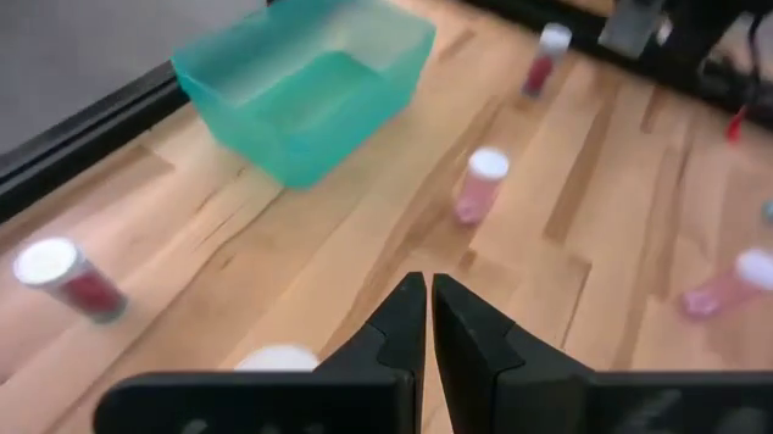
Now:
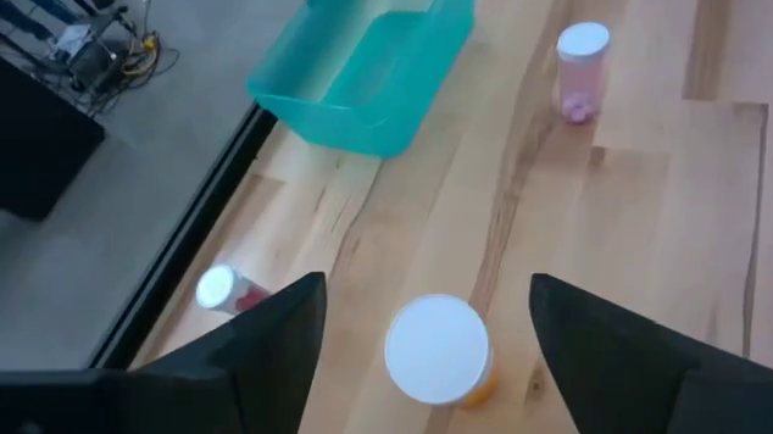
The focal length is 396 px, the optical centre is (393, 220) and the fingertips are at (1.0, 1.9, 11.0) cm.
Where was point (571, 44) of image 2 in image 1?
[480, 164]
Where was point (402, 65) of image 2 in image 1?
[337, 114]
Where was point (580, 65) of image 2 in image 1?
[481, 182]
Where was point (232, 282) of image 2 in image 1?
[69, 263]
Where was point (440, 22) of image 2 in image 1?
[386, 90]
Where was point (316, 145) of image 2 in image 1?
[223, 145]
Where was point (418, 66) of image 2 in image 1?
[350, 120]
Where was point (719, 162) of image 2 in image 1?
[549, 297]
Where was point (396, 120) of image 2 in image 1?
[313, 158]
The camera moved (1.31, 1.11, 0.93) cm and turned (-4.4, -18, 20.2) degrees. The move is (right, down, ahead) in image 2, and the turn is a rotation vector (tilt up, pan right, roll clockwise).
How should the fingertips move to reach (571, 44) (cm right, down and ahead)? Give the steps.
Match in image 1: (480, 164)
Lens distortion: small
With the camera's turn undone = (480, 164) rotated by (4.4, 18, -20.2) degrees = (590, 70)
Parallax in y = 70 - 44 = 26 px
Pixels from centre = 70 - 220 = -150 px
Depth = (focal length · move down - pixels from centre · move ahead) / parallax = (396 · 1.11 - (-150) · 0.93) / 26 = (439.56 - (-139.5)) / 26 = 579.06 / 26 = 22.3 cm
Right of the camera = (x - centre x) · depth / focal length = (571 - 393) · 22.3 / 396 = 10.0 cm
Down from the camera = (y - centre y) · depth / focal length = (44 - 220) · 22.3 / 396 = -9.9 cm
From the fingertips = (right, down, depth) - fingertips = (10.0, -9.9, 22.3) - (1.0, 1.9, 11.0) = (9.0, -11.8, 11.3) cm
Between the fingers? no
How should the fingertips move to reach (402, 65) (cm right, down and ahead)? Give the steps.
Match in image 1: (337, 114)
Lens distortion: small, but there's too little parallax to triangulate reliably
Estimated depth ≈ 26.0 cm
Right of the camera = (x - centre x) · depth / focal length = (402 - 393) · 26.0 / 396 = 0.6 cm
Down from the camera = (y - centre y) · depth / focal length = (65 - 220) · 26.0 / 396 = -10.2 cm
From the fingertips = (right, down, depth) - fingertips = (0.6, -10.2, 26.0) - (1.0, 1.9, 11.0) = (-0.4, -12.1, 15.0) cm
Between the fingers? no
